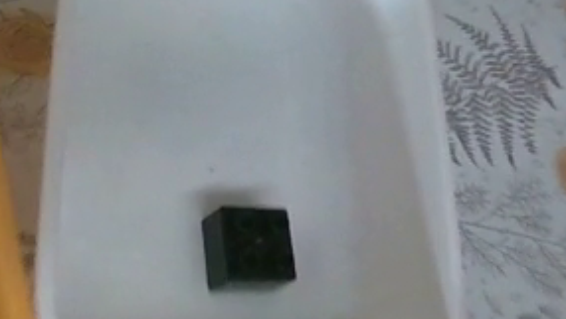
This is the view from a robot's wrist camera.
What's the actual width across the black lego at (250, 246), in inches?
1.5 in
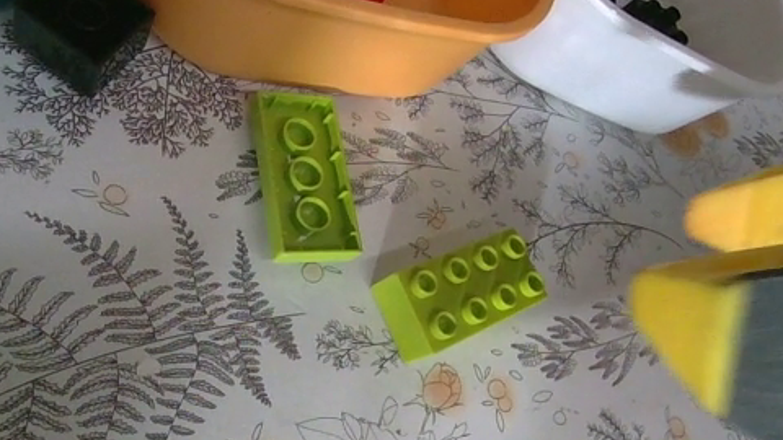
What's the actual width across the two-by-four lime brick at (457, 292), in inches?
1.2 in
